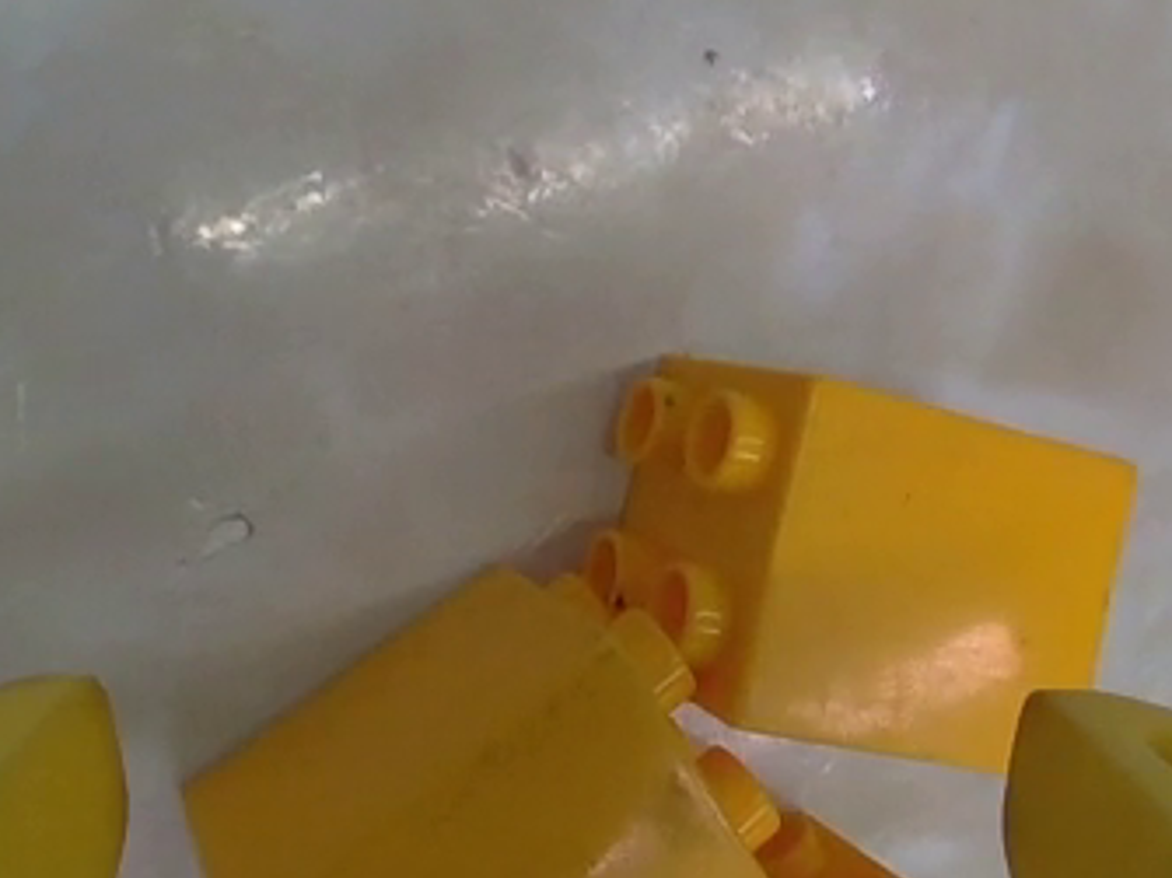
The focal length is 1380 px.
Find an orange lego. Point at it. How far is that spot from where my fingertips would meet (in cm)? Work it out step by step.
Where the fingertips would meet: at (566, 755), depth ≈ 9.4 cm
Orange lego: at (869, 571), depth ≈ 12.3 cm
Ahead = object depth − fingertip depth = 12.3 − 9.4 = 2.9 cm
Right of the fingertips ≈ 2.7 cm
Down from the fingertips ≈ -0.6 cm
Straight-line distance = √(ahead² + right² + down²) = √(2.9² + 2.7² + (-0.6)²) = 4.0 cm
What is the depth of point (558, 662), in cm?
11.6
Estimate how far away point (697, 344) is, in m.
0.152
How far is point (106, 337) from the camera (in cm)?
13.0
